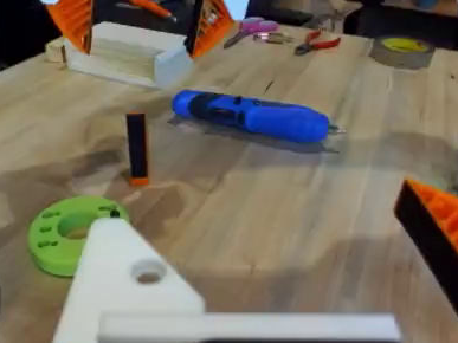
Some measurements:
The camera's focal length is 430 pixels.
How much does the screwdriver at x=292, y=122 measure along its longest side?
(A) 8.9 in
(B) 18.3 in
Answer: A
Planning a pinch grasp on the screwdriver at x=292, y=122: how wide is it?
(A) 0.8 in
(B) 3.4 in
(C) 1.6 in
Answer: C
